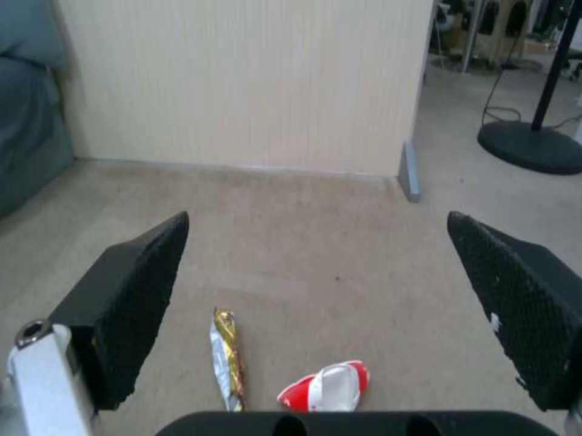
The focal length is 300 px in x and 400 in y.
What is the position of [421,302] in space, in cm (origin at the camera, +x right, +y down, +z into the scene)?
(29.3, 14.5, 67.1)

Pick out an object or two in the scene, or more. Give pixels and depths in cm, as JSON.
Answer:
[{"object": "packet", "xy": [327, 387], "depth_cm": 47.8}]

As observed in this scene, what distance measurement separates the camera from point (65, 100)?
1.061 metres

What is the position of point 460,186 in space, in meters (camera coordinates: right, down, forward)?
(0.611, -0.084, 1.076)

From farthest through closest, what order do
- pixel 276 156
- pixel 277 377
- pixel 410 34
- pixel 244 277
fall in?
1. pixel 276 156
2. pixel 410 34
3. pixel 244 277
4. pixel 277 377

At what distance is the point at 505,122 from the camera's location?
4.872ft

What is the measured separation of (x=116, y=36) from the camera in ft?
3.133

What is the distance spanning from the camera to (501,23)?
2.779m

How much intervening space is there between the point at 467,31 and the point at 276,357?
3.139 meters

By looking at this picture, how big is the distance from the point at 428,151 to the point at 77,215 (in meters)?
1.316

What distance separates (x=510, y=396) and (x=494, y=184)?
0.757 metres

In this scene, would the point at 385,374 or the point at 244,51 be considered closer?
the point at 385,374

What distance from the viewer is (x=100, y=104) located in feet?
3.474

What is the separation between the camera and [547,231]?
0.892 metres

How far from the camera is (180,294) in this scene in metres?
0.666

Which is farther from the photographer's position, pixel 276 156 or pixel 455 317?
pixel 276 156

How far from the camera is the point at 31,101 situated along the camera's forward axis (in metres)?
0.899

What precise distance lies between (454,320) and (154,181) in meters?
0.948
